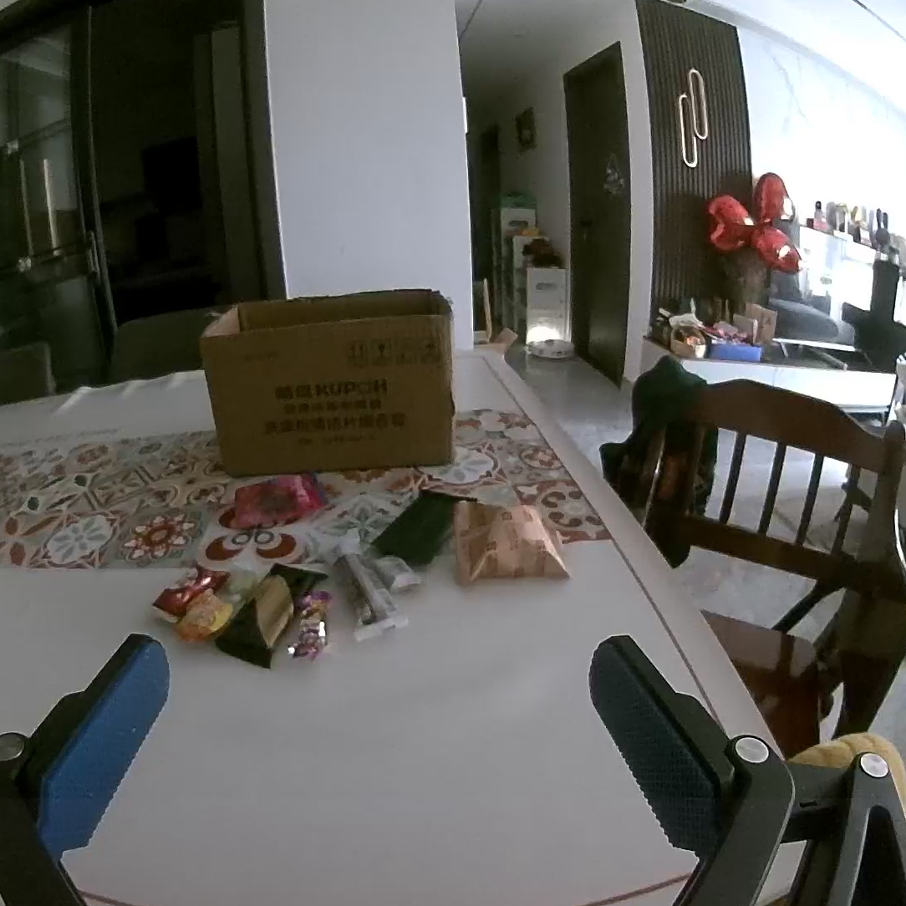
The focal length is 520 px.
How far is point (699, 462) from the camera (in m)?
0.554
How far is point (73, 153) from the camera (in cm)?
132.3
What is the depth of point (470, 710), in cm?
25.6
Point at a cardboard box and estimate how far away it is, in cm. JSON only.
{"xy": [313, 382], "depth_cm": 45.4}
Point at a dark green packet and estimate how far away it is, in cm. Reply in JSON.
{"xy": [415, 536], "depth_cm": 38.4}
